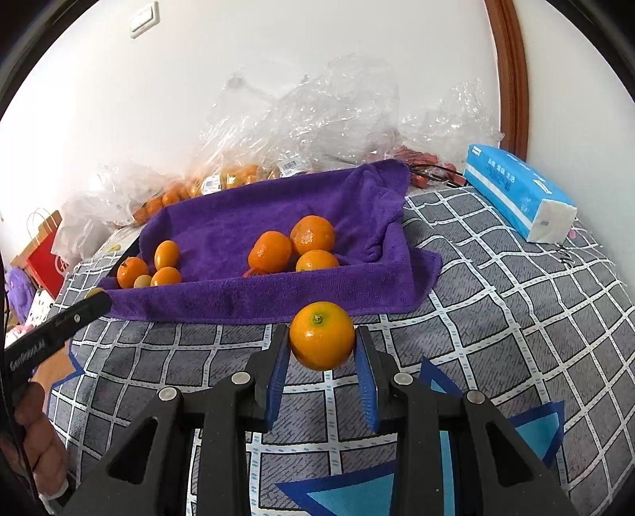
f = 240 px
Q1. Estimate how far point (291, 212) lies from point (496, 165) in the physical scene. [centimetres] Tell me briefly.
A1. approx 26.5 cm

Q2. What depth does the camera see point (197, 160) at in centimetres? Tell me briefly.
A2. Looks like 40.5 cm.

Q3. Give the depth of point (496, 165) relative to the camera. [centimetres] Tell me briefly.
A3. Depth: 21.8 cm.

